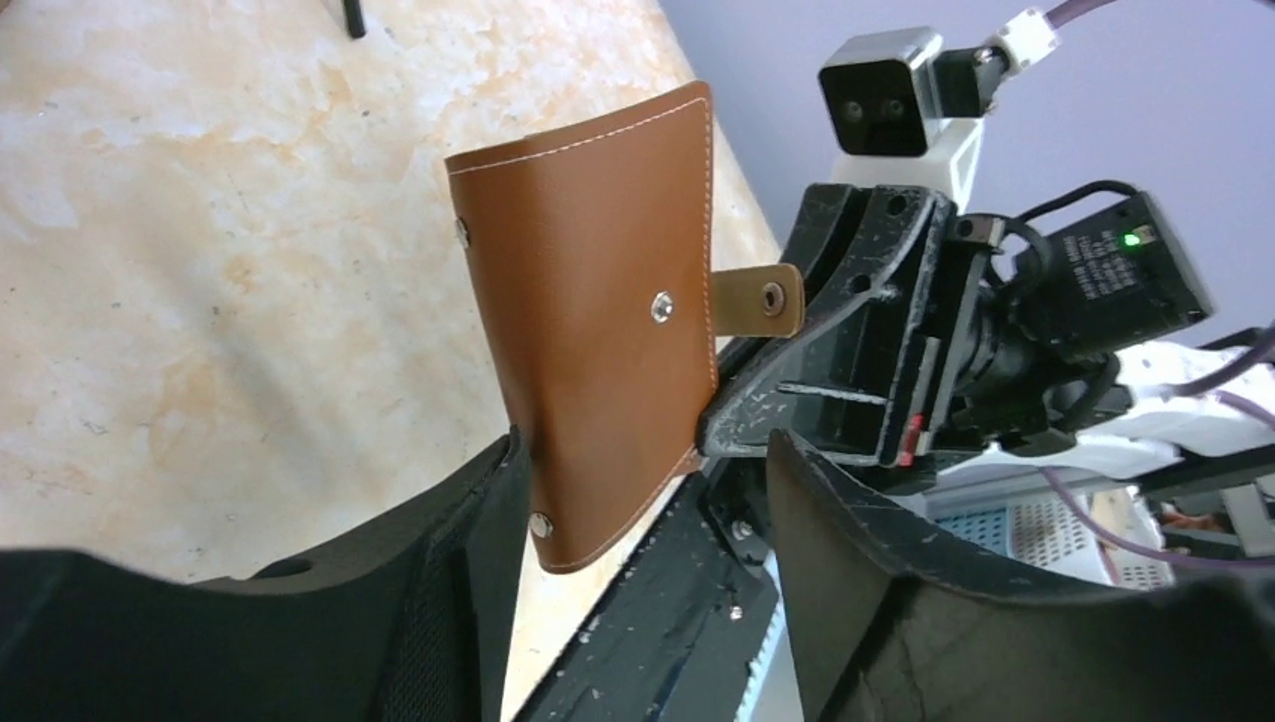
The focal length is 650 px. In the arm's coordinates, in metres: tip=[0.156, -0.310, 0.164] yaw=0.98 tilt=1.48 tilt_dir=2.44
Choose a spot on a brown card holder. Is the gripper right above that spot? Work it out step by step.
Brown card holder: at (582, 199)
Where the gripper would land: (582, 469)
Gap right in the image ≈ -0.037 m
Gap up in the image ≈ 0.041 m
Image right, in the arm's axes = (cos(yaw), sin(yaw)) = (cos(0.98), sin(0.98)) = (0.557, 0.830)
Image up, in the arm's axes = (-sin(yaw), cos(yaw)) = (-0.830, 0.557)
Move = gap right × image right + gap up × image up = -0.037 × (0.557, 0.830) + 0.041 × (-0.830, 0.557) = (-0.055, -0.008) m
Goal = tip + move = (0.156, -0.310) + (-0.055, -0.008) = (0.101, -0.318) m
Distance to move = √((-0.055)² + (-0.008)²) = 0.056 m
Lined up (within 0.02 m)? 0.056 ≥ 0.02, so no
